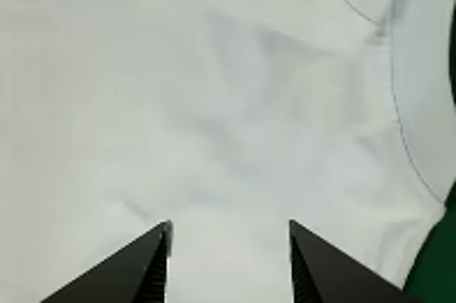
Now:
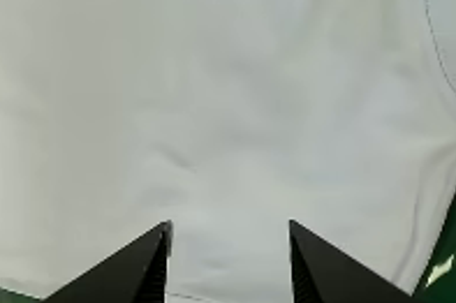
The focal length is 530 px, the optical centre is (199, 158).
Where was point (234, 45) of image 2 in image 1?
[200, 105]
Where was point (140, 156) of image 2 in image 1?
[103, 203]
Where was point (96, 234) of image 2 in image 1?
[59, 273]
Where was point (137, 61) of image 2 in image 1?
[99, 112]
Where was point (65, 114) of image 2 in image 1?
[25, 157]
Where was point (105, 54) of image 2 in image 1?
[65, 102]
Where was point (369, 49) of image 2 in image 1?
[335, 122]
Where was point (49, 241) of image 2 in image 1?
[12, 276]
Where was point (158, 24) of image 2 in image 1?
[121, 77]
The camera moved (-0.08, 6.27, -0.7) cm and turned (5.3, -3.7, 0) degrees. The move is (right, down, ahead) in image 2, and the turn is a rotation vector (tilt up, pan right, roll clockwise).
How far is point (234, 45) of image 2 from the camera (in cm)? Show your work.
Match in image 1: (200, 105)
Lens distortion: small
Without the rotation = (200, 105) rotated by (-5.3, 3.7, 0) degrees = (234, 154)
Shift in y = 154 - 45 = 109 px
Pixels from centre = 154 - 158 = -4 px
Depth = (focal length * move down - pixels from centre * move ahead) / shift = (530 * 6.27 - (-4) * (-0.7)) / 109 = (3323.1 - 2.8) / 109 = 3320.3 / 109 = 30.5 cm
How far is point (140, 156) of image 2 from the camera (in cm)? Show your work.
Match in image 1: (103, 203)
Lens distortion: small
Without the rotation = (103, 203) rotated by (-5.3, 3.7, 0) degrees = (137, 252)
Shift in y = 252 - 156 = 96 px
Pixels from centre = 252 - 158 = 94 px
Depth = (focal length * move down - pixels from centre * move ahead) / shift = (530 * 6.27 - 94 * (-0.7)) / 96 = (3323.1 - (-65.8)) / 96 = 3388.9 / 96 = 35.3 cm
